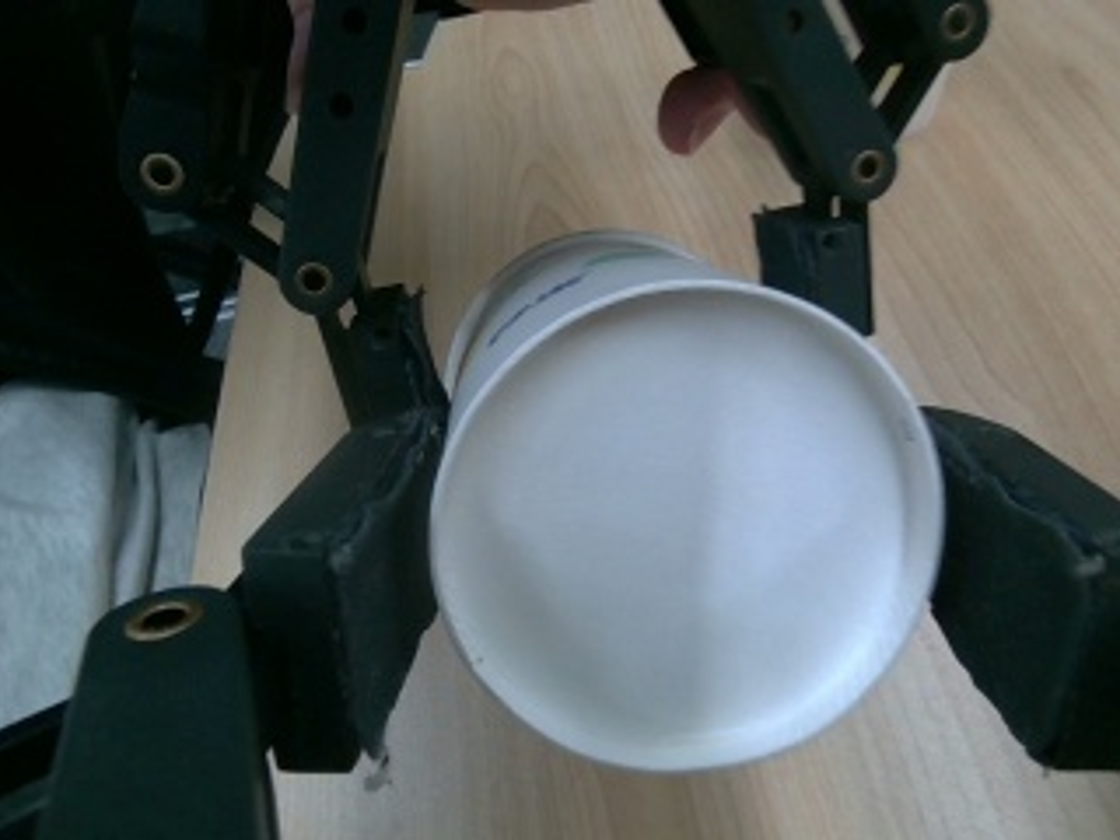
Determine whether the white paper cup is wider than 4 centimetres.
yes

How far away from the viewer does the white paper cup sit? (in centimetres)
8.0 centimetres

